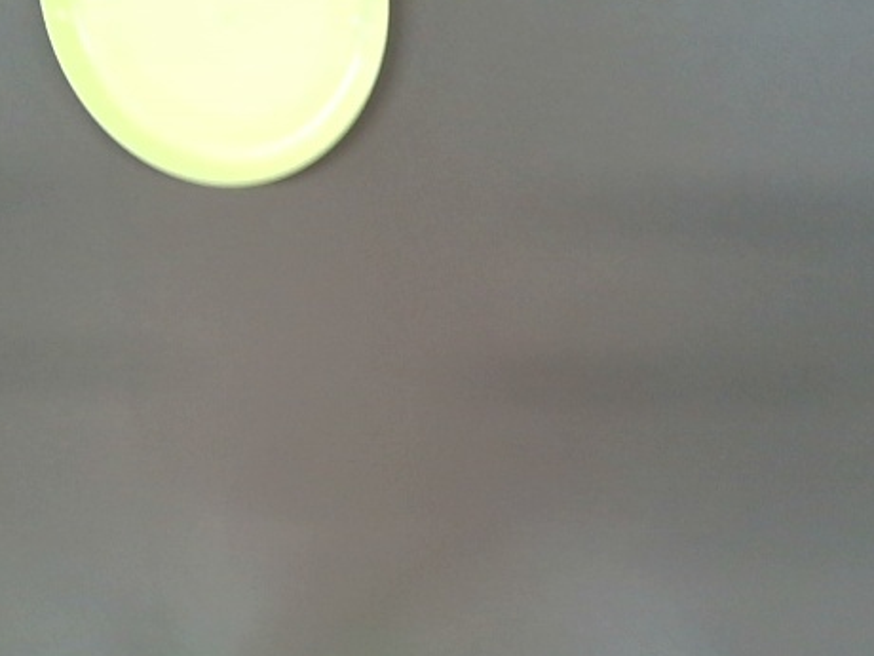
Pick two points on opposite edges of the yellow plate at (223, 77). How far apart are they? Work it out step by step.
Real size ≈ 17.3 cm
Edge pixels: (69, 79), (375, 79)
Apparent size = 375 − 69 = 306 px
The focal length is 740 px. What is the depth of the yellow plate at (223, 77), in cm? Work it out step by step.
Depth = focal length × real size ÷ apparent size = 740 × 17.3 ÷ 306 = 41.8 cm
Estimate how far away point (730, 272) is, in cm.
47.3
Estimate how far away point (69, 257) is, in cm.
47.4
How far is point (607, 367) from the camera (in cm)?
50.7
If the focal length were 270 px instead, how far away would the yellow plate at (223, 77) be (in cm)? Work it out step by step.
Depth = focal length × real size ÷ apparent size = 270 × 17.3 ÷ 306 = 15.3 cm
